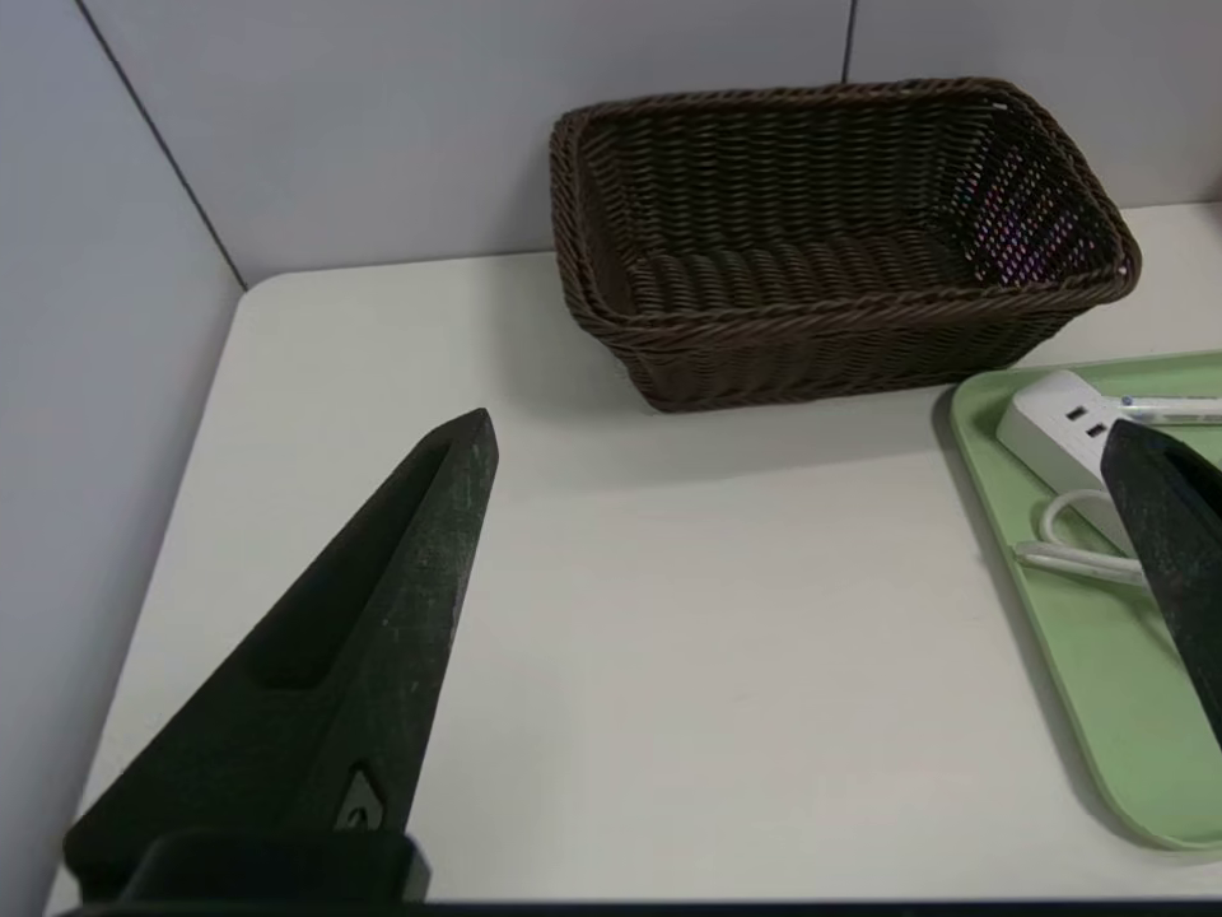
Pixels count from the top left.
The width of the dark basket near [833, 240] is 7.5 inches.
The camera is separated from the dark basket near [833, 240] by 22.0 inches.
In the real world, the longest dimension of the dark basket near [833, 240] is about 11.5 inches.
